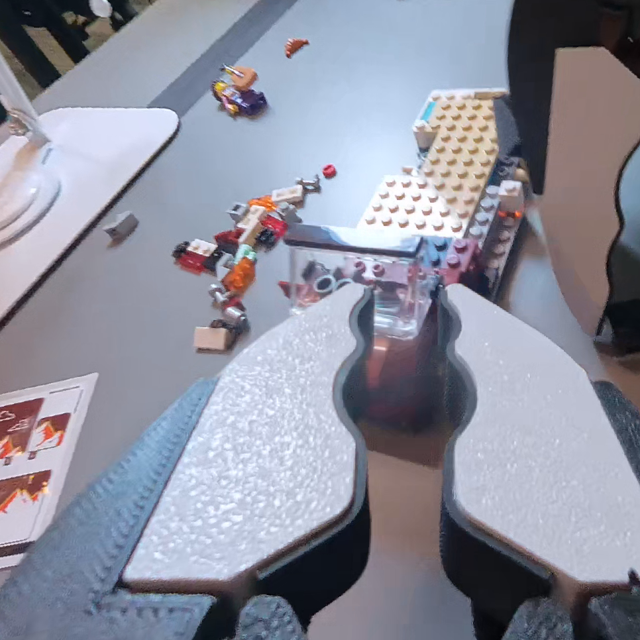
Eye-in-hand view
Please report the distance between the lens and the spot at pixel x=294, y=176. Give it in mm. about 309 mm
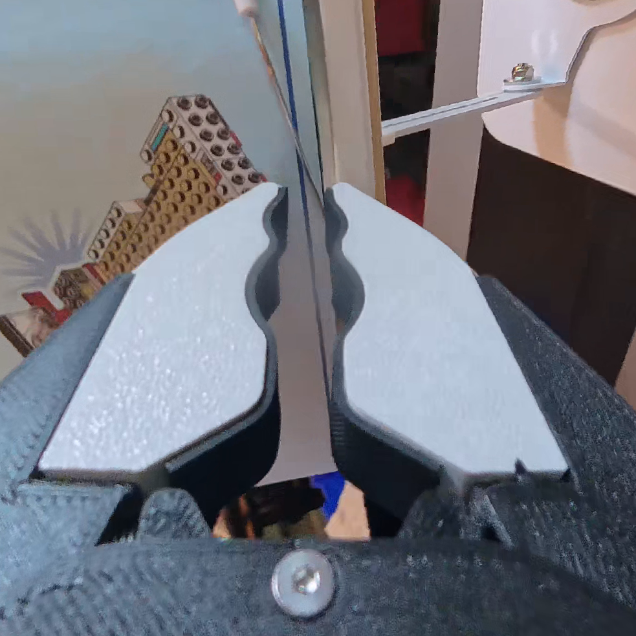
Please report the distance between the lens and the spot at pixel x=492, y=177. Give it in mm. about 333 mm
